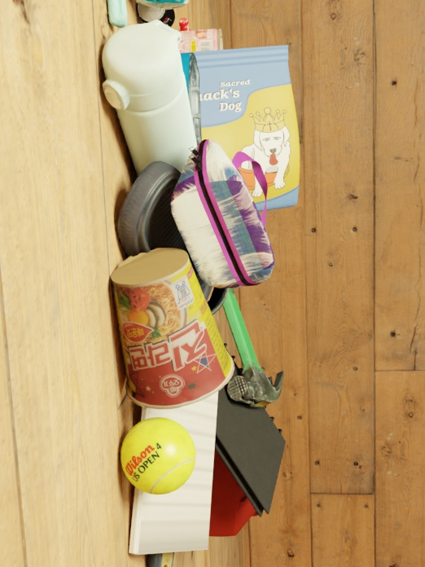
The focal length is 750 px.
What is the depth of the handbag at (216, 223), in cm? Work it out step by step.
Edges: (201, 142), (266, 280)
Physical size ~ 14.2 cm
Apparent size = sqrt((266 - 201)**2 + (280 - 142)**2) = 153 px
Depth = focal length * physical size / apparent size = 750 * 14.2 / 153 = 69.6 cm
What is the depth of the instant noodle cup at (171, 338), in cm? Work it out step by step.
Edges: (141, 253), (190, 403)
Physical size ~ 13.6 cm
Apparent size = sqrt((190 - 141)**2 + (403 - 253)**2) = 158 px
Depth = focal length * physical size / apparent size = 750 * 13.6 / 158 = 64.6 cm
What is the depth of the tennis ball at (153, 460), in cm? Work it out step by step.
Edges: (158, 417), (158, 494)
Physical size ~ 6.7 cm
Apparent size = 494 - 417 = 77 px
Depth = focal length * physical size / apparent size = 750 * 6.7 / 77 = 65.3 cm
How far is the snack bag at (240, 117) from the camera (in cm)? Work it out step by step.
Edges: (248, 47), (269, 209)
Physical size ~ 21.2 cm
Apparent size = sqrt((269 - 248)**2 + (209 - 47)**2) = 163 px
Depth = focal length * physical size / apparent size = 750 * 21.2 / 163 = 97.5 cm
